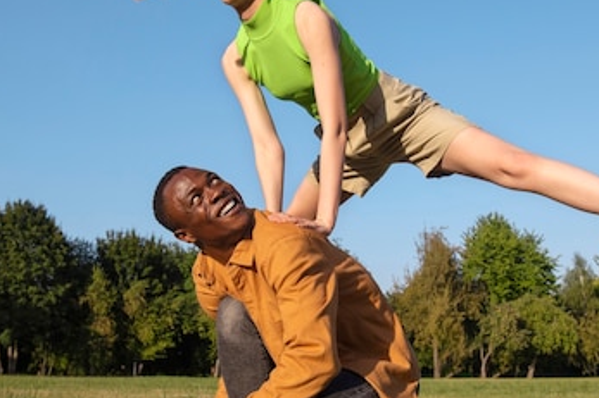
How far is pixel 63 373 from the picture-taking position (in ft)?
147

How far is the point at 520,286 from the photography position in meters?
51.7

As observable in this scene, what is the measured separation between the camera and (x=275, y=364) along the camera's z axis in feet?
9.75

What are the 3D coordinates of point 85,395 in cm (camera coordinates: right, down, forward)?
(-318, 293, 1234)

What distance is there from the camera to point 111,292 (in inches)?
1821

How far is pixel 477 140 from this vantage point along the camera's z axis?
12.5ft

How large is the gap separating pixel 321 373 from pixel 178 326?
46568 mm

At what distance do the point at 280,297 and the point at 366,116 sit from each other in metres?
1.56

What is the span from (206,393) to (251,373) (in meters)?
10.7

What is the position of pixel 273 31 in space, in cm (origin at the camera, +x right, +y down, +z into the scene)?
(-11, -75, 367)

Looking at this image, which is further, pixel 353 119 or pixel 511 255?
pixel 511 255

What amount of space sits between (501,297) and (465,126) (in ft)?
161

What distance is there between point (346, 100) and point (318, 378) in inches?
64.1

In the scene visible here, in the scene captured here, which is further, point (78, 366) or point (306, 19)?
point (78, 366)

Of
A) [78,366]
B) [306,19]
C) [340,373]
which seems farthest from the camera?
[78,366]

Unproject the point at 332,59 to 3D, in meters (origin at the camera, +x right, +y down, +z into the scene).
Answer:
(0.14, -0.60, 3.51)

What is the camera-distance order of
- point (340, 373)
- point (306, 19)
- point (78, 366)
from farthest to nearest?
point (78, 366) > point (306, 19) > point (340, 373)

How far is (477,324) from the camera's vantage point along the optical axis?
47.0 meters

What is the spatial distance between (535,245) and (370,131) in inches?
2019

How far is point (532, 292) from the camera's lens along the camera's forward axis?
168ft

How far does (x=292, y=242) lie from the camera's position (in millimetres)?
2729

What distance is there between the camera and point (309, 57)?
356 cm

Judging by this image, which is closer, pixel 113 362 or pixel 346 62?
pixel 346 62
